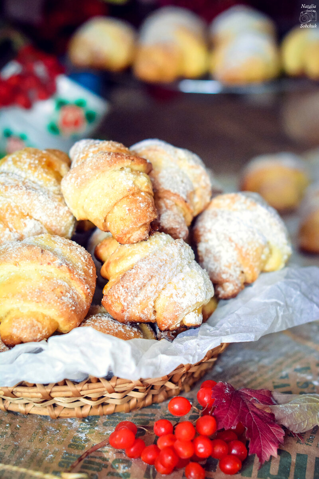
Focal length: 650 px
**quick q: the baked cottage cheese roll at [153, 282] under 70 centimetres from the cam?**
yes

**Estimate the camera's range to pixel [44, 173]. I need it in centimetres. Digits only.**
35.6

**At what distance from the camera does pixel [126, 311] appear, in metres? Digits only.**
0.325

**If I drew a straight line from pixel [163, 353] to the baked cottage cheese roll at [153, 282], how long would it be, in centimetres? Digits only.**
3.6

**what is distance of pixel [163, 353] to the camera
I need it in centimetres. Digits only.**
32.3

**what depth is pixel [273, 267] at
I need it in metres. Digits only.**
0.398

